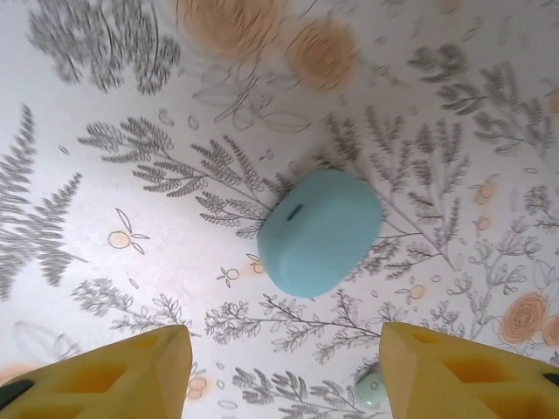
<question>Please report the distance between the lens and the case near <320, 230>. No need to be exact.</question>
<answer>about 0.14m</answer>
<question>Distance of point <490, 309> from the lens? No need to be exact.</question>
<answer>about 0.22m</answer>
<question>Report the depth value at point <173, 374>. No need to be exact.</question>
<answer>about 0.08m</answer>
<question>is point <390, 127> further away than 0.09m from cam</question>
<answer>yes</answer>
<question>What depth would a depth sensor at the camera report for point <420, 395>? No need to be exact.</question>
<answer>about 0.07m</answer>
